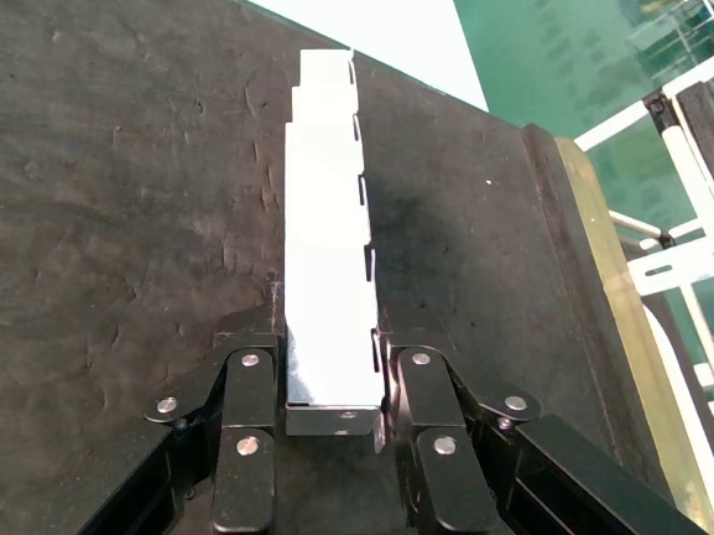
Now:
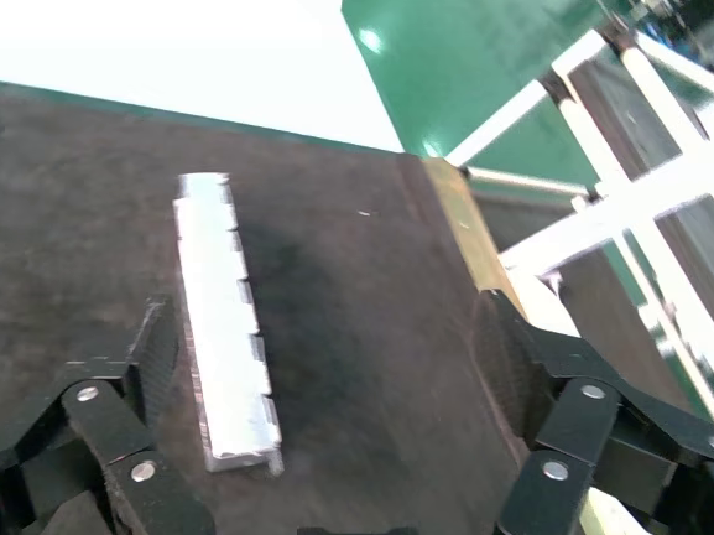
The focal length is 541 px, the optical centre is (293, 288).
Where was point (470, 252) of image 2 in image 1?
[596, 248]
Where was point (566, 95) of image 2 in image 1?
[670, 118]
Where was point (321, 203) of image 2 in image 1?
[445, 158]
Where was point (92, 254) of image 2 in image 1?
[189, 150]
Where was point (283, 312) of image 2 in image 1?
[397, 272]
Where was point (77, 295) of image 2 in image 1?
[166, 194]
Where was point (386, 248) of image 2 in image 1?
[510, 225]
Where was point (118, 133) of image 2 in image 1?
[234, 22]
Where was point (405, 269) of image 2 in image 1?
[528, 253]
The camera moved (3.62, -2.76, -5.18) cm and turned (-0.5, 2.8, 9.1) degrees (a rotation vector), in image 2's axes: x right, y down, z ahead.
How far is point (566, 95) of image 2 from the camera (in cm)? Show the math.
Match in image 1: (670, 118)
Lens distortion: small
With the camera's turn undone = (670, 118) rotated by (0.5, -2.8, -9.1) degrees = (603, 64)
Disparity in x = 603 − 566 = 37 px
Pixels from centre = 603 − 293 = 310 px
Depth = (focal length × move right − pixels from centre × move ahead) / disparity = (541 × 3.62 − 310 × (-5.18)) / 37 = (1958.42 − (-1605.8)) / 37 = 3564.22 / 37 = 96.3 cm
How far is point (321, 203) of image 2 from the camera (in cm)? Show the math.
Match in image 1: (445, 158)
Lens distortion: small
With the camera's turn undone = (445, 158) rotated by (0.5, -2.8, -9.1) degrees = (395, 134)
Disparity in x = 395 − 321 = 74 px
Pixels from centre = 395 − 293 = 102 px
Depth = (focal length × move right − pixels from centre × move ahead) / disparity = (541 × 3.62 − 102 × (-5.18)) / 74 = (1958.42 − (-528.36)) / 74 = 2486.78 / 74 = 33.6 cm
